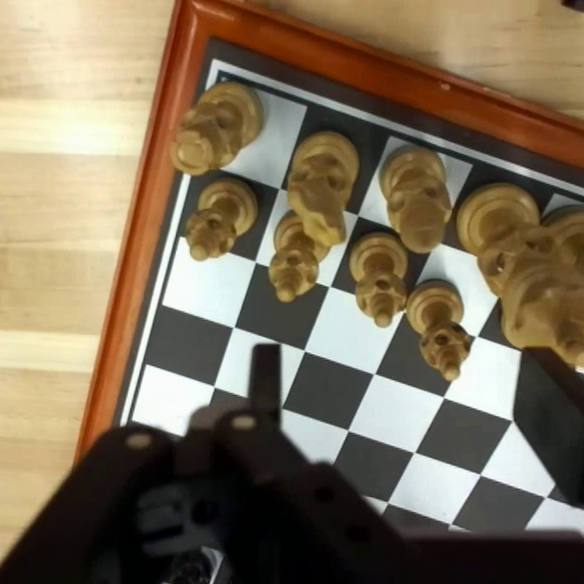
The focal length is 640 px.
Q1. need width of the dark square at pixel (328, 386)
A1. ~3.8 cm.

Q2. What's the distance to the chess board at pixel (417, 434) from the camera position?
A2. ~35.0 cm.

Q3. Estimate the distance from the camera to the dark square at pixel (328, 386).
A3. ~34.4 cm.

